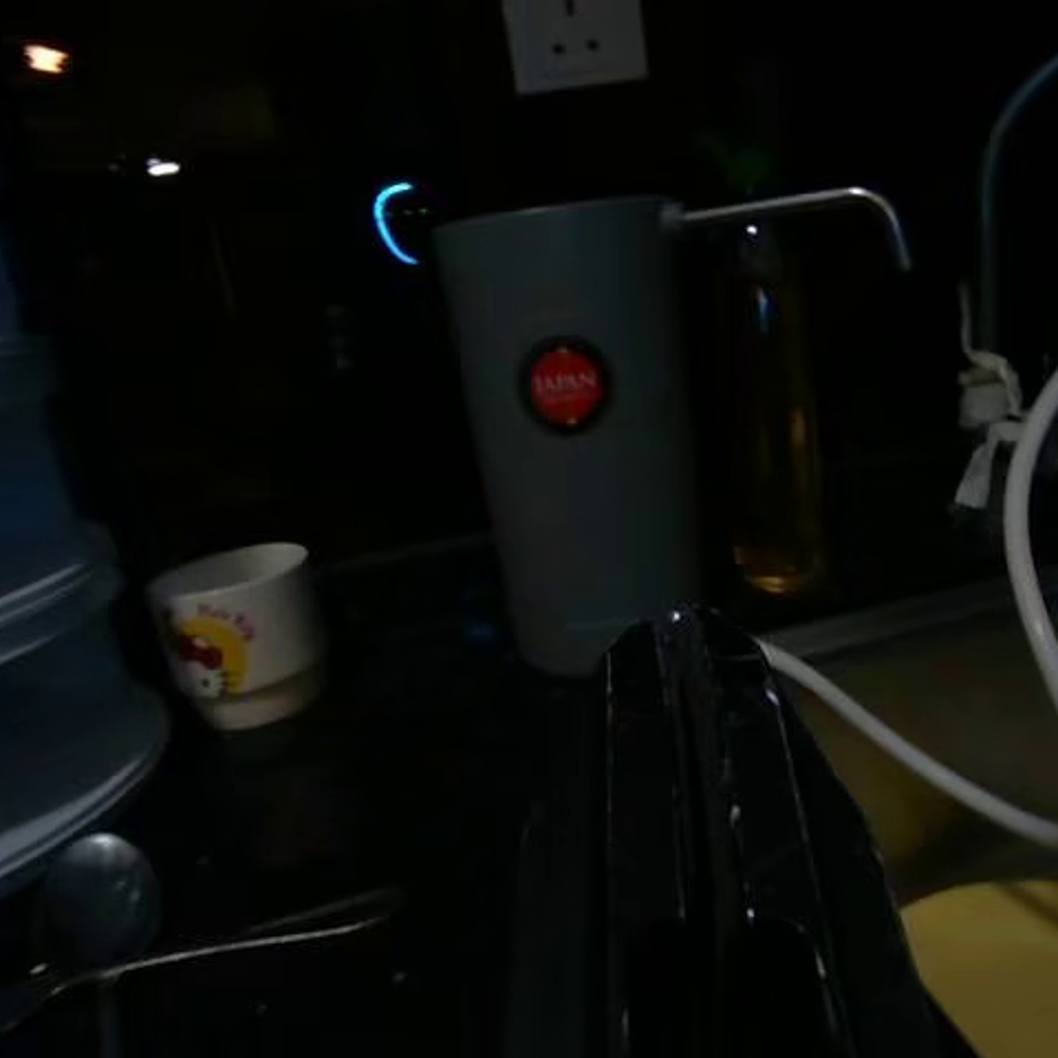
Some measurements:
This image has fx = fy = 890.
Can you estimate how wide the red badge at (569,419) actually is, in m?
0.037 m
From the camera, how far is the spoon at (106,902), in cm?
33.4 cm
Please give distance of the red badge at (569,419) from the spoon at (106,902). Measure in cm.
27.7 cm
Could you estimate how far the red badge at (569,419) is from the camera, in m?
0.430 m
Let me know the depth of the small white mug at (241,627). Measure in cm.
44.7 cm
